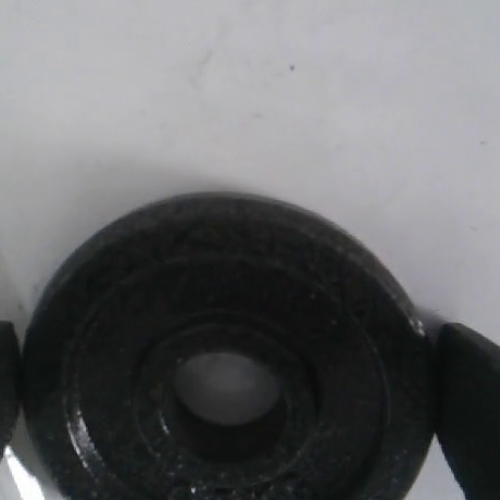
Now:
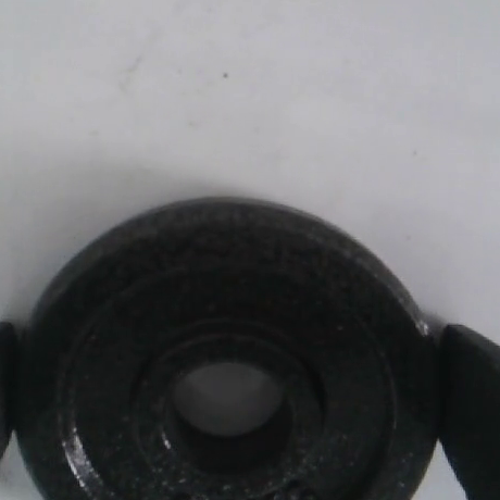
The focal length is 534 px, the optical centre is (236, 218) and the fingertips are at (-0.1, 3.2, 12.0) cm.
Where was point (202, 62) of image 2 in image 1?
[267, 60]
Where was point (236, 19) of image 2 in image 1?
[302, 18]
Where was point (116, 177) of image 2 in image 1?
[181, 171]
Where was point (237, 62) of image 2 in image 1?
[300, 58]
